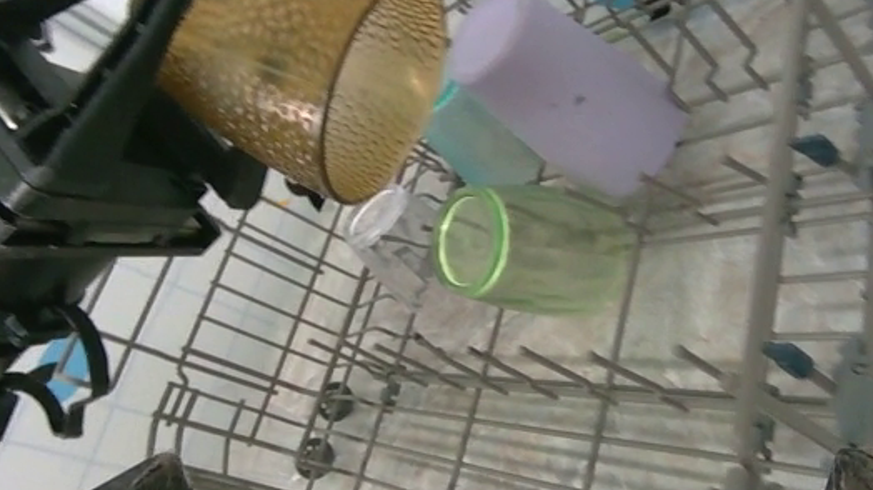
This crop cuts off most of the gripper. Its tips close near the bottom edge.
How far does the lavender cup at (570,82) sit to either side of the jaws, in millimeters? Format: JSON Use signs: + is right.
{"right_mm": 36}

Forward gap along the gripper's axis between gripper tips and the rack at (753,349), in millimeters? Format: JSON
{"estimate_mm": 74}

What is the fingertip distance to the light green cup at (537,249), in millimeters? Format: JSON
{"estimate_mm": 272}

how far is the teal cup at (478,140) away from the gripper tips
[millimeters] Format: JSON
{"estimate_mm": 370}

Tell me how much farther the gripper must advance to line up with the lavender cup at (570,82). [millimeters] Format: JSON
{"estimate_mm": 280}

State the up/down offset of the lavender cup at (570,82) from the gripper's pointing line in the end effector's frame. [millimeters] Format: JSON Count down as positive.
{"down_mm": -1}

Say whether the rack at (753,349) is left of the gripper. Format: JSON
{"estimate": false}

